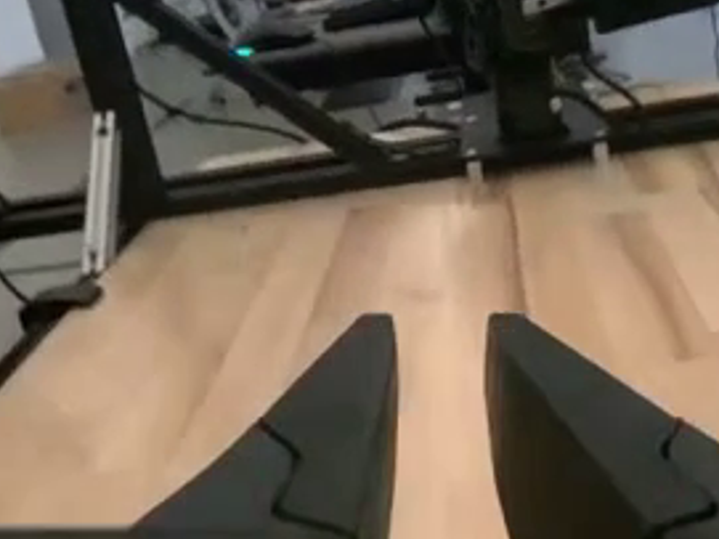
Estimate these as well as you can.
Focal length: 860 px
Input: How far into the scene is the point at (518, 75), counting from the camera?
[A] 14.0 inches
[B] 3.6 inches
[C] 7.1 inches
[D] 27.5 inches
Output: [D]
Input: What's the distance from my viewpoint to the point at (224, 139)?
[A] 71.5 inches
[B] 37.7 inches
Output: [B]
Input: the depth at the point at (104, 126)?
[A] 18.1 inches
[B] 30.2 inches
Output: [B]
